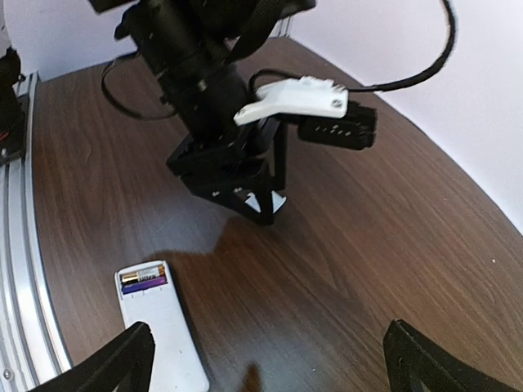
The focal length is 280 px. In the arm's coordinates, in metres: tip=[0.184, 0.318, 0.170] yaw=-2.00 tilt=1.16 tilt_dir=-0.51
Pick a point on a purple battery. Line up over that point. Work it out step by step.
Purple battery: pixel (160, 281)
Where the gripper would land: (240, 375)
Error right in the picture ~ -0.078 m
Error up in the picture ~ 0.079 m
Picture right, in the arm's axes = (cos(yaw), sin(yaw)) = (cos(-2.00), sin(-2.00)) = (-0.416, -0.909)
Picture up, in the arm's axes = (-sin(yaw), cos(yaw)) = (0.909, -0.416)
Move = error right * picture right + error up * picture up = -0.078 * (-0.416, -0.909) + 0.079 * (0.909, -0.416) = (0.104, 0.038) m
New position = tip + move = (0.184, 0.318) + (0.104, 0.038) = (0.288, 0.356) m
Distance to move = sqrt(0.104**2 + 0.038**2) = 0.111 m
Lined up to begin with (within 0.02 m)? 0.111 >= 0.02, so no
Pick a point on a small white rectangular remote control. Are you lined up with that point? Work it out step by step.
Small white rectangular remote control: pixel (148, 297)
Where the gripper would land: (240, 375)
Error right in the picture ~ -0.086 m
Error up in the picture ~ 0.061 m
Picture right, in the arm's axes = (cos(yaw), sin(yaw)) = (cos(-2.00), sin(-2.00)) = (-0.416, -0.909)
Picture up, in the arm's axes = (-sin(yaw), cos(yaw)) = (0.909, -0.416)
Move = error right * picture right + error up * picture up = -0.086 * (-0.416, -0.909) + 0.061 * (0.909, -0.416) = (0.091, 0.053) m
New position = tip + move = (0.184, 0.318) + (0.091, 0.053) = (0.275, 0.371) m
Distance to move = sqrt(0.091**2 + 0.053**2) = 0.105 m
Lined up (within 0.02 m)? 0.105 >= 0.02, so no
